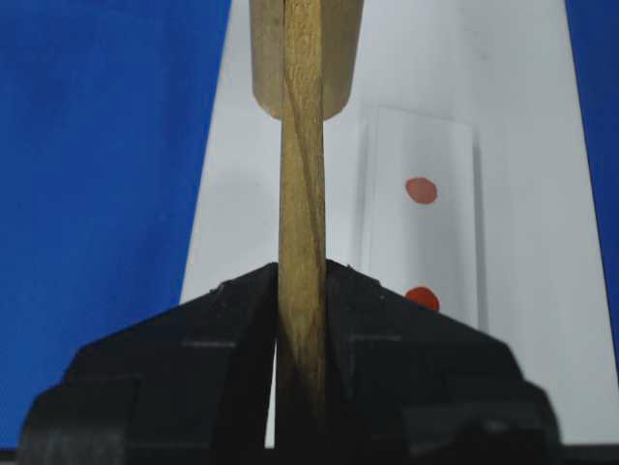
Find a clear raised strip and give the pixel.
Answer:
(421, 223)

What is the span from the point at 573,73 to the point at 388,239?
18.6cm

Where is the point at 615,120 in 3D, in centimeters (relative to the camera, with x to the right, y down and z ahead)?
(18.5, -7.2, 37.5)

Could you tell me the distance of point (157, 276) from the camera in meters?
0.29

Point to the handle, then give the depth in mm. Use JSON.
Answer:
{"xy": [302, 145], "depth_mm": 131}

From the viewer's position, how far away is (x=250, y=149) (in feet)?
1.06

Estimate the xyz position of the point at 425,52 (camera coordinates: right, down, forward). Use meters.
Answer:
(0.071, -0.112, 0.375)

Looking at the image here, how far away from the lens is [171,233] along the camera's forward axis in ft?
0.97

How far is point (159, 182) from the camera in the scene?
305 millimetres

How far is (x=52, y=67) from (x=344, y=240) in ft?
0.57

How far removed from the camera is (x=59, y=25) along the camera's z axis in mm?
333

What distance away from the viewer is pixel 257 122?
0.33 metres

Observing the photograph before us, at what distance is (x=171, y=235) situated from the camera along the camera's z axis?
0.970ft

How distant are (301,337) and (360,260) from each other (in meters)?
0.18

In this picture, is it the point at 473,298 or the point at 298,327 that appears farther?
the point at 473,298

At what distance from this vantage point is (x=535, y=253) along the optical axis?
0.33 m

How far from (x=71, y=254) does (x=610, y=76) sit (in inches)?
13.06

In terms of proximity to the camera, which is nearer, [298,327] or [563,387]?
[298,327]

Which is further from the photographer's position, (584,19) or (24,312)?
(584,19)
